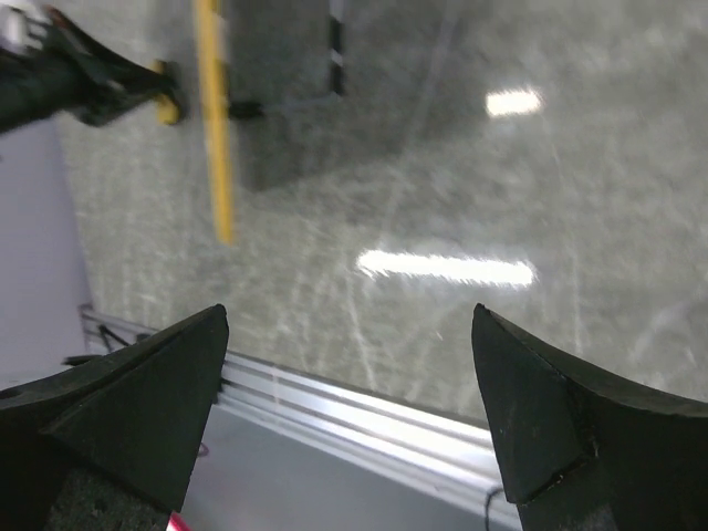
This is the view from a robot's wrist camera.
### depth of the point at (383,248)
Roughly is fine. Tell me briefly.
About 40 centimeters from the camera.

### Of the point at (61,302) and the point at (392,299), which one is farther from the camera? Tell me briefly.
The point at (61,302), I'd say.

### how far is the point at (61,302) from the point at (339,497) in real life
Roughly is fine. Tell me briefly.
It comes to 62 centimeters.

